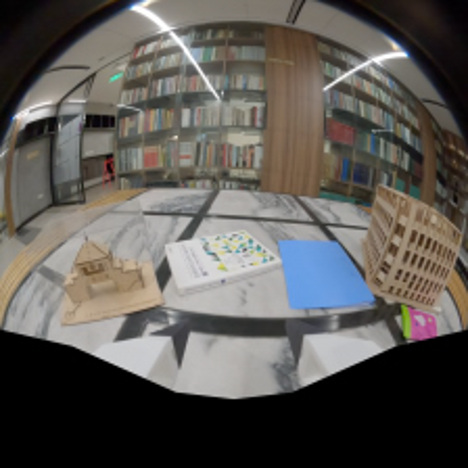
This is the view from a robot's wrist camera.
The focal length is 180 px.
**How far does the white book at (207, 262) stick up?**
Approx. 0.9 inches

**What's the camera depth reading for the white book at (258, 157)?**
Approx. 75.6 inches

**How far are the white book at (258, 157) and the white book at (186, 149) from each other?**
Approx. 33.0 inches

